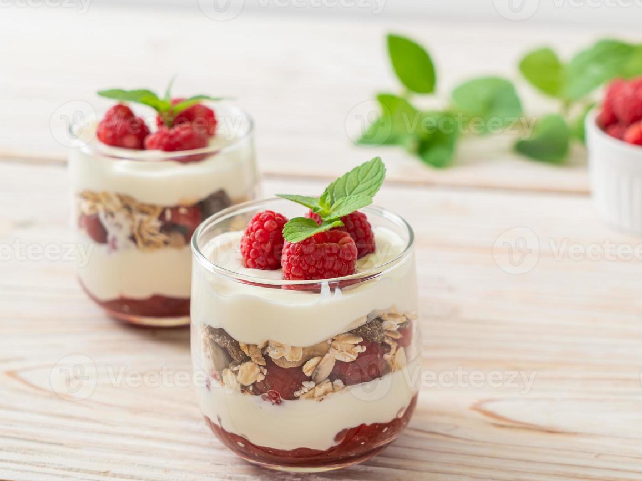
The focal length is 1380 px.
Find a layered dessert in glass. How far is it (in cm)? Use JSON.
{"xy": [304, 338], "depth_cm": 43.7}
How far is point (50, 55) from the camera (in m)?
0.837
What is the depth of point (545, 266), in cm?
60.6
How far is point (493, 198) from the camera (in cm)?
66.7
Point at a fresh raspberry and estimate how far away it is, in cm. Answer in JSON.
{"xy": [319, 256], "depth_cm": 43.8}
